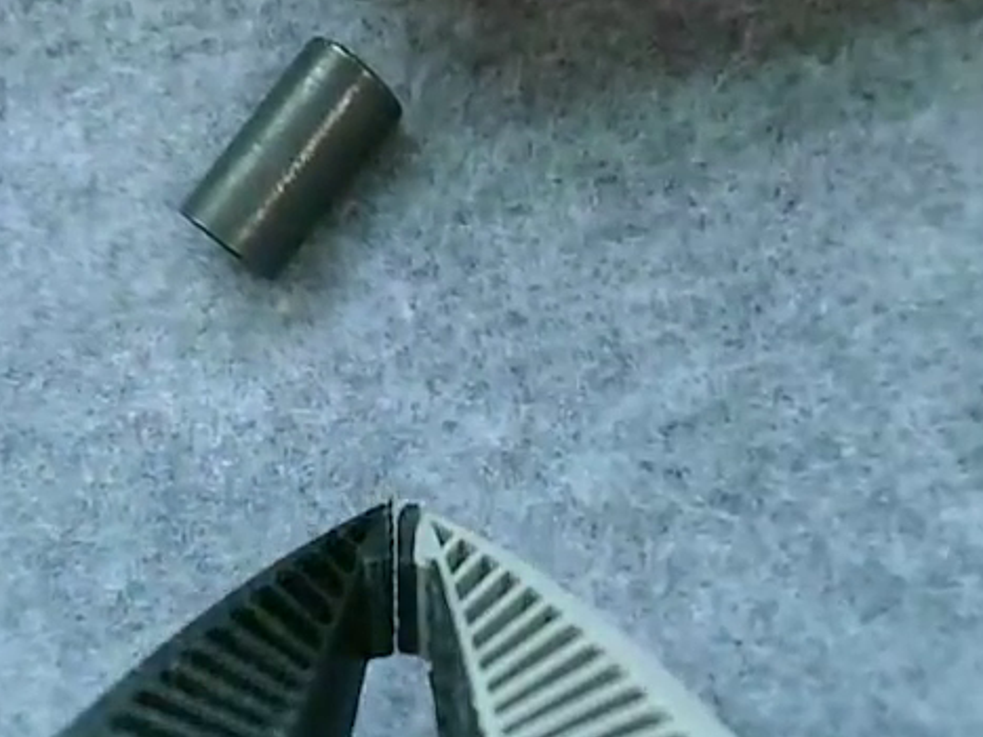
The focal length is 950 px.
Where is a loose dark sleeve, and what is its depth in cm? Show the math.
Position in the image: (289, 156)
Opposite edges: (224, 247), (365, 66)
Apparent span = √((365 - 224)² + (247 - 66)²) = 229 px
Real span ≈ 3.3 cm
Distance from the camera = focal length · real span / apparent span = 950 · 3.3 / 229 = 13.7 cm
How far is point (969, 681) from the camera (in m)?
0.128
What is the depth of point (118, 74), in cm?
16.1
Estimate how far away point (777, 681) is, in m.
0.132
